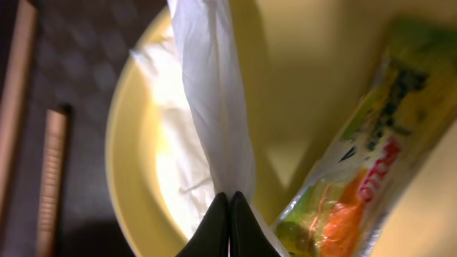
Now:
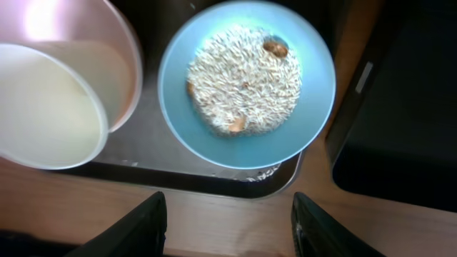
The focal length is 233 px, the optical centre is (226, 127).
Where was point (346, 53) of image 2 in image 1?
out of view
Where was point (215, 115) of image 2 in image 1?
out of view
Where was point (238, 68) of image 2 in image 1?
out of view
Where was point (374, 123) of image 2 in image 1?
out of view
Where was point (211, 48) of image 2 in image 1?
out of view
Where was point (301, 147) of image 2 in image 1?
out of view
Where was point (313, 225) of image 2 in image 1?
on the gripper
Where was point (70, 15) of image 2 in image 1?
out of view
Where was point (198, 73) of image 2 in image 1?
out of view
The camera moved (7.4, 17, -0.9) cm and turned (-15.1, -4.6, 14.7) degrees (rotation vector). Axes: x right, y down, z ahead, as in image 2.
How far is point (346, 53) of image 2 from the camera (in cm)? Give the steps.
Same point in image 1: out of view, so can't triangulate
Depth by eye ≈ 18.7 cm
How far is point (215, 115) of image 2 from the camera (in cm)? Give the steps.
Same point in image 1: out of view, so can't triangulate
Depth by eye ≈ 19.8 cm
